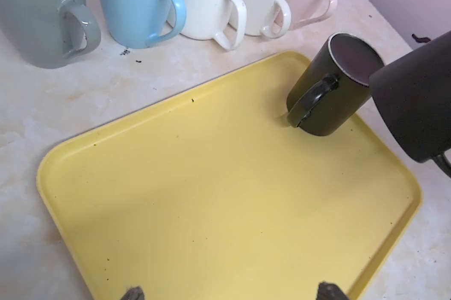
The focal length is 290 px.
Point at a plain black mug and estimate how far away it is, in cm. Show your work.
Position in the image: (331, 93)
Opposite edges: (306, 67), (360, 106)
Span in pixels = √((360 - 306)² + (106 - 67)²) = 67 px
Physical span ≈ 7.2 cm
Distance = focal length × physical span / span in pixels = 290 × 7.2 / 67 = 31.2 cm
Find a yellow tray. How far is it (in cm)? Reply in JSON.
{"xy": [216, 208], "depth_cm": 28.7}
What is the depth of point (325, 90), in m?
0.30
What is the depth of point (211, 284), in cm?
25.1
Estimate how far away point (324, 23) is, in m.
0.54
